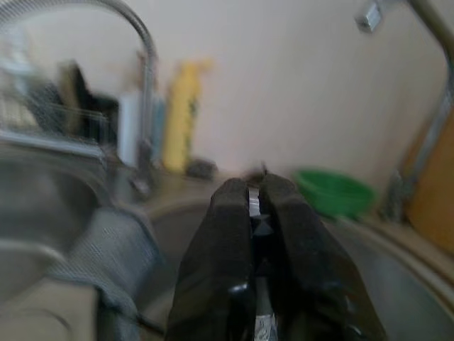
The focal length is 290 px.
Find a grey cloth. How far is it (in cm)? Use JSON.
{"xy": [115, 255], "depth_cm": 30.9}
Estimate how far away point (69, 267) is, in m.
0.273
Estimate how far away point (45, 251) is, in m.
0.482
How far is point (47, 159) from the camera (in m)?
0.477
